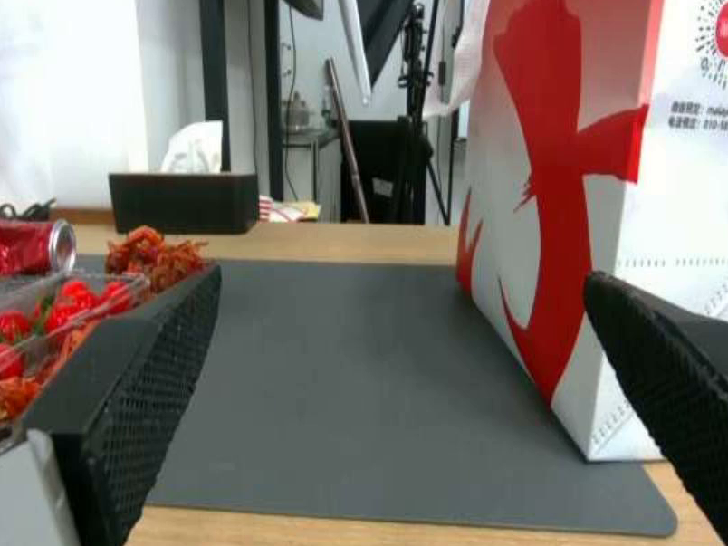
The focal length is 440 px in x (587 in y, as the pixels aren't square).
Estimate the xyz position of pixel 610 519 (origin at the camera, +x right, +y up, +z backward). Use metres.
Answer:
(0.129, -0.097, -0.230)

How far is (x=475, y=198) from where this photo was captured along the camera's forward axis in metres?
0.426

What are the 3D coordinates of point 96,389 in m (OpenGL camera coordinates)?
(-0.046, -0.015, -0.075)

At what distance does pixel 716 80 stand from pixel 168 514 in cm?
34.1

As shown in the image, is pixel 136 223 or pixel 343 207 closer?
pixel 136 223

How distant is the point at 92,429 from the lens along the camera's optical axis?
0.070m

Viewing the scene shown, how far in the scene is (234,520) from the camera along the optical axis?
0.234 metres

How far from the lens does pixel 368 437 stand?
29.1 cm

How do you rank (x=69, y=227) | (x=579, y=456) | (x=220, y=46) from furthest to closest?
(x=220, y=46) > (x=69, y=227) > (x=579, y=456)

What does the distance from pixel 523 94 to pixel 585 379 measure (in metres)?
0.155

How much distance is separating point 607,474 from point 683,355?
8.00 inches

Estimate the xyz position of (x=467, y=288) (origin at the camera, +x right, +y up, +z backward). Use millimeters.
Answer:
(115, -13, -490)

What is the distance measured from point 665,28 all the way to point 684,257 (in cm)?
9.5

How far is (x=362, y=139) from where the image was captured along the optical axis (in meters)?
2.879

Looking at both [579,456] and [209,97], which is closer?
[579,456]

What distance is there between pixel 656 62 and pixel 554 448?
17.7cm

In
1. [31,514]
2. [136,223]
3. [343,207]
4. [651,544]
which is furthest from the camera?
[343,207]

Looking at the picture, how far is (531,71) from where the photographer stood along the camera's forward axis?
0.304 meters

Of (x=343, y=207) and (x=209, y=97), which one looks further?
(x=343, y=207)

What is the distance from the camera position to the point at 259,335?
1.383 feet

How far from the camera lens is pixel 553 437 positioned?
0.287 metres

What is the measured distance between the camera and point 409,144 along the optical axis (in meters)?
2.200

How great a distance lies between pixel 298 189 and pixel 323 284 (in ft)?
4.751
